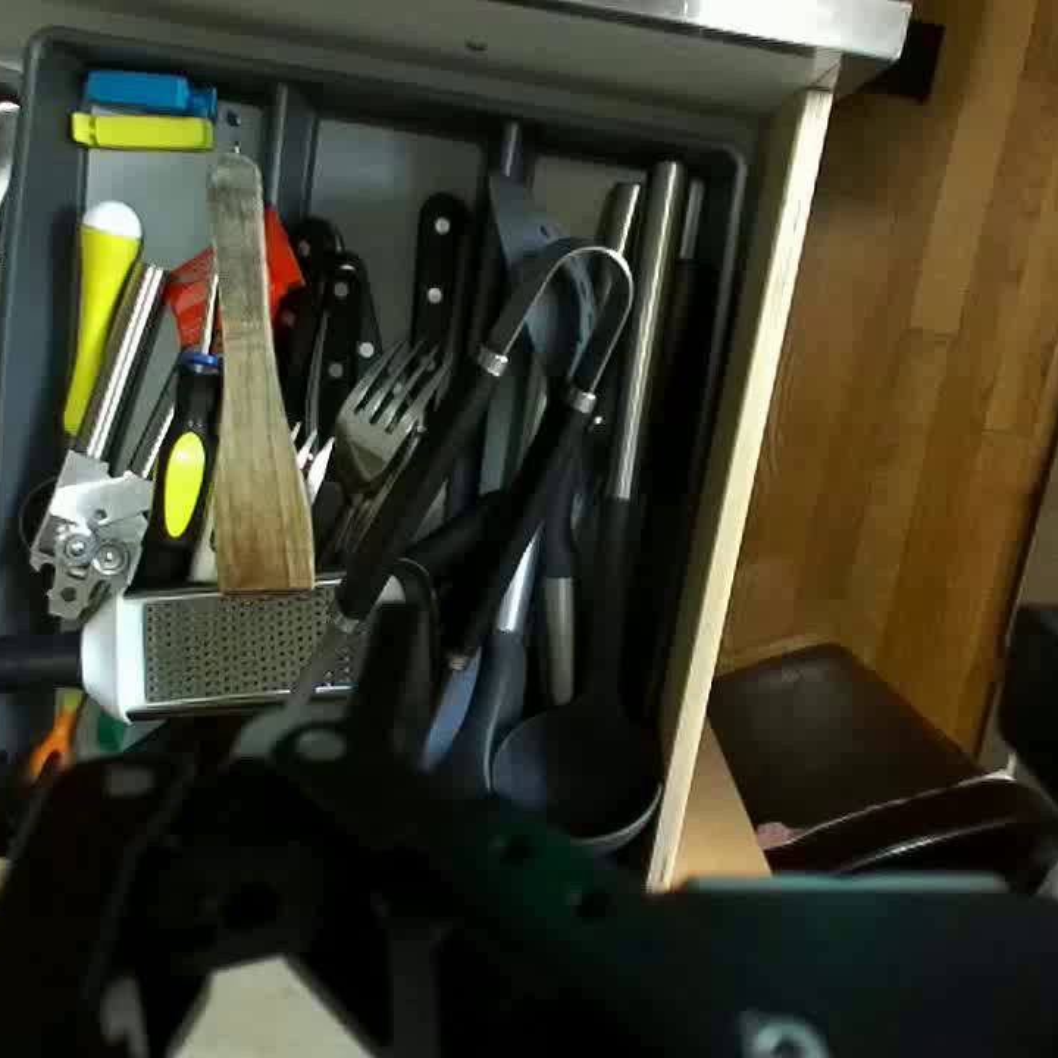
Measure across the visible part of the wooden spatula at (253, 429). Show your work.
Real span ≈ 20.6 cm
Opposite edges: (230, 155), (268, 591)
Span in pixels = √((268 - 230)² + (591 - 155)²) = 438 px
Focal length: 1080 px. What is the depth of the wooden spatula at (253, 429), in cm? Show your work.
Distance from the camera = focal length · real span / span in pixels = 1080 · 20.6 / 438 = 50.8 cm
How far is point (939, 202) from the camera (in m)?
1.203
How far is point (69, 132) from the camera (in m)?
0.518
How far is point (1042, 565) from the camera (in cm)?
123.2
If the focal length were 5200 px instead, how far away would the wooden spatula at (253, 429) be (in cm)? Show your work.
Distance from the camera = focal length · real span / span in pixels = 5200 · 20.6 / 438 = 244.6 cm
